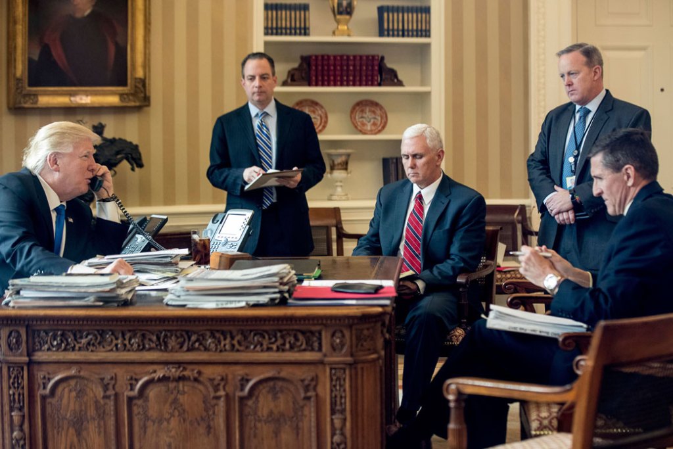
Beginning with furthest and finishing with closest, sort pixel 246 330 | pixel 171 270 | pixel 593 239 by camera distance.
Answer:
pixel 593 239 > pixel 171 270 > pixel 246 330

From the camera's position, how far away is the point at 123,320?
215cm

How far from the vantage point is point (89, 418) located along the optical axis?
7.23 feet

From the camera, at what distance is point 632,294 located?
7.27 ft

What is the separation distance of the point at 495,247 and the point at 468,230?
0.32 meters

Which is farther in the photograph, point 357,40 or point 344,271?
point 357,40

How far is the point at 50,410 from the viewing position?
2223 mm

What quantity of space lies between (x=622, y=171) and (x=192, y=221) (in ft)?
11.6

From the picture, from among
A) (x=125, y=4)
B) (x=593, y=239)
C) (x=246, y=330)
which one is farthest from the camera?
(x=125, y=4)

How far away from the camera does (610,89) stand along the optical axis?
5.56 meters

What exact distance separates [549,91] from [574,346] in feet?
11.9

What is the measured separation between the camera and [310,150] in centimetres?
436

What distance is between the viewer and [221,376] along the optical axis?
218cm

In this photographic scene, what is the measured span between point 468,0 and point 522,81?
27.5 inches

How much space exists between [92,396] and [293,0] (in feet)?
13.6

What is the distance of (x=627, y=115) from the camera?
3641 mm

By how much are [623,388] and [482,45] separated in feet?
14.0

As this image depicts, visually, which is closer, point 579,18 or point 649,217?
point 649,217

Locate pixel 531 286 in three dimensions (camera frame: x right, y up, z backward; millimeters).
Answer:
(1021, -324, -4090)

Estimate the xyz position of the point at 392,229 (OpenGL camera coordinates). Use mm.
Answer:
(255, -24, -3584)

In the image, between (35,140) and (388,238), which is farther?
(388,238)

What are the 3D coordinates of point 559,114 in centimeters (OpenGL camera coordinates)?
(111, 54, -388)

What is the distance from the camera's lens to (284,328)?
2154 mm
